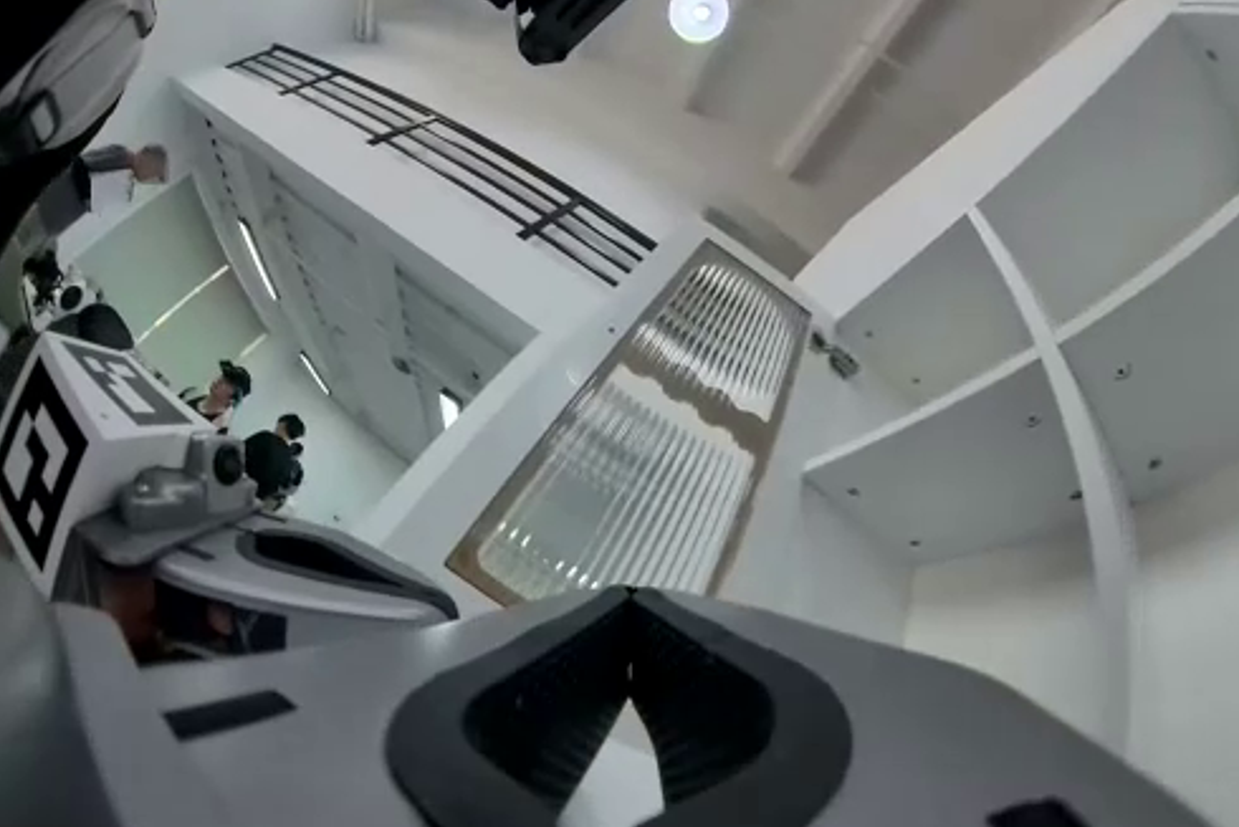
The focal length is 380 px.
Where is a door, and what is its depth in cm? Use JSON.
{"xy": [638, 443], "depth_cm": 36.1}
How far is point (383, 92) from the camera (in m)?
2.412
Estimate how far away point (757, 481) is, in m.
0.389
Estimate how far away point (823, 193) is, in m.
3.683
